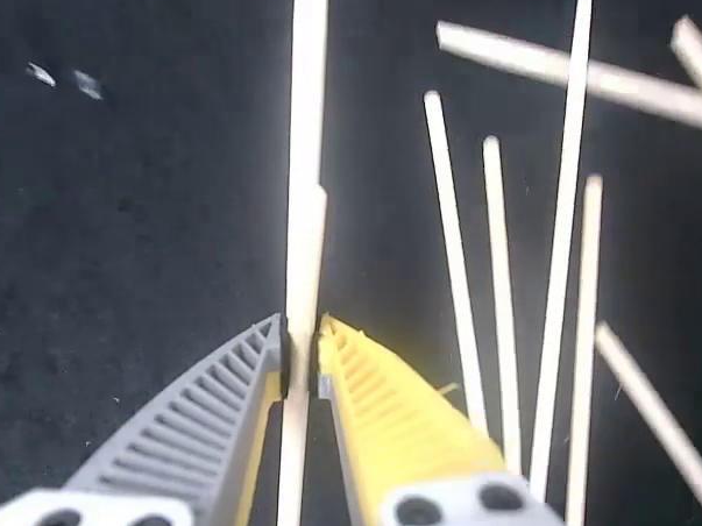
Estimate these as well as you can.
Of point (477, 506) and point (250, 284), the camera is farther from point (250, 284).
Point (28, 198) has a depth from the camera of 20.1 centimetres.
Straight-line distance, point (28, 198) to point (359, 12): 14.2 centimetres.
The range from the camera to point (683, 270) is 19.2 centimetres.
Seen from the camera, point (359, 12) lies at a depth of 18.6 centimetres.
